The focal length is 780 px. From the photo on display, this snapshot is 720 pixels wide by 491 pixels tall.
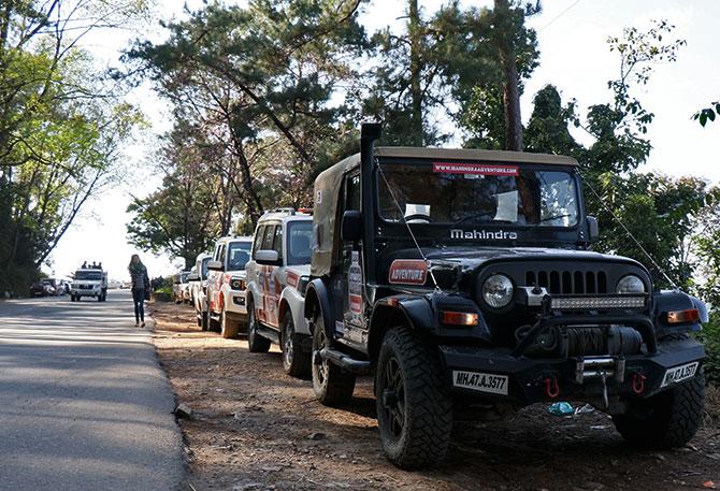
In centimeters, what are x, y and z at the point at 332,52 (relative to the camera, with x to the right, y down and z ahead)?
(-69, -491, 1989)

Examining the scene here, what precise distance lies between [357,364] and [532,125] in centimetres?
1564

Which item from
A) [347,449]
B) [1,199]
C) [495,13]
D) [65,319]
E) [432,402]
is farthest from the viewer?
[1,199]

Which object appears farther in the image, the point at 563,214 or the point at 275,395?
the point at 275,395

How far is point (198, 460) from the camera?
5.62m

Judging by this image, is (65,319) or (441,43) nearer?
(441,43)

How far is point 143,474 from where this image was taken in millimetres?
5023

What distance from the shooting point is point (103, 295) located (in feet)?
154

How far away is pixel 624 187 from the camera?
17859mm

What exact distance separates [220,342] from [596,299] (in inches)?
420

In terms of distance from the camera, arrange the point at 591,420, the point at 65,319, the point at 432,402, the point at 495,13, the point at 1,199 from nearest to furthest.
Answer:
the point at 432,402
the point at 591,420
the point at 495,13
the point at 65,319
the point at 1,199

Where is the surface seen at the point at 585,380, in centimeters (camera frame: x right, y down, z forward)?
(142, 85, 493)

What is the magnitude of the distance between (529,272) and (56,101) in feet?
117

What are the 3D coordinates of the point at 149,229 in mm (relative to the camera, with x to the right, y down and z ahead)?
(-17644, -1354, 65875)

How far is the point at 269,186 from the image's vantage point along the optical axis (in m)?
28.9

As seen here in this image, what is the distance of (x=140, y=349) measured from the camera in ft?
42.0

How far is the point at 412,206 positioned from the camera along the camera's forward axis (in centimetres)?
661

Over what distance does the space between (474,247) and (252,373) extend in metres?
4.94

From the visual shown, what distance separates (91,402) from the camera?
7582mm

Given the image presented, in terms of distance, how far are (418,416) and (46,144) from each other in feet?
119

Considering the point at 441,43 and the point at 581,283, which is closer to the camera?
the point at 581,283

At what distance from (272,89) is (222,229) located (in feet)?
81.7

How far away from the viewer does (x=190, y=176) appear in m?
46.6
